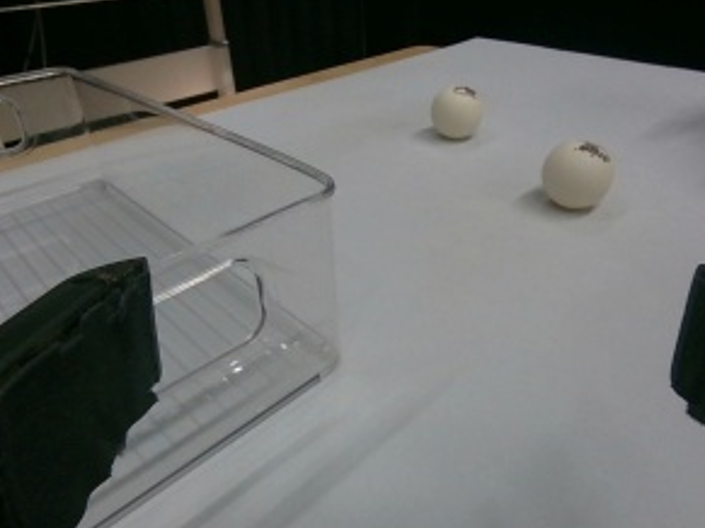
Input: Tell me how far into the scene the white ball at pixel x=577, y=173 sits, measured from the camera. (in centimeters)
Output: 29.5 centimeters
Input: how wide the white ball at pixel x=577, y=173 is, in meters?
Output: 0.038 meters
